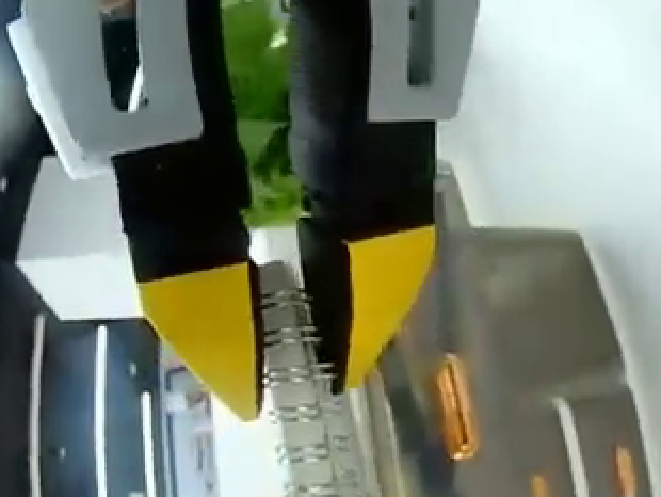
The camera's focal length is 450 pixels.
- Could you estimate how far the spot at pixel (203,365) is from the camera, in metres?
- 0.083 m
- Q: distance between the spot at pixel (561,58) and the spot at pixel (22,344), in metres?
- 3.460 m
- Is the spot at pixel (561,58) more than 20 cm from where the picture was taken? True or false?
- true
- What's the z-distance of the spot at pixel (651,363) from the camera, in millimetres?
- 219 mm
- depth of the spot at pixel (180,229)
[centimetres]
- 7.2 cm
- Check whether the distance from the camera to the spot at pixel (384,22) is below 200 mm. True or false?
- true
